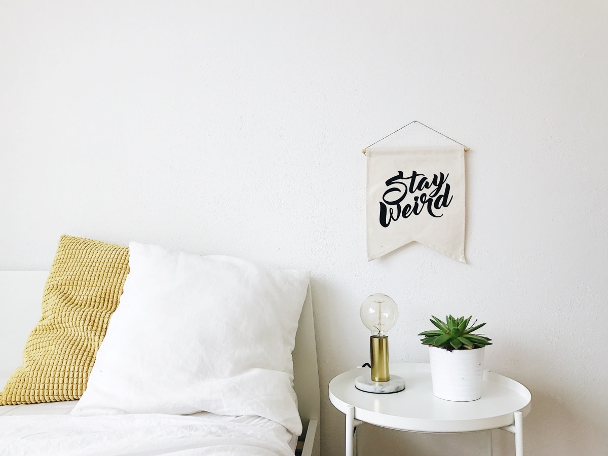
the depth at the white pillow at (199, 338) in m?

Approximately 1.61 metres

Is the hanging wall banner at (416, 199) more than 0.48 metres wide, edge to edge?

No

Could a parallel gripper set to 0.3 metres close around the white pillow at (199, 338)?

No

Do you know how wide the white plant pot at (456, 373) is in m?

Approximately 0.15 metres

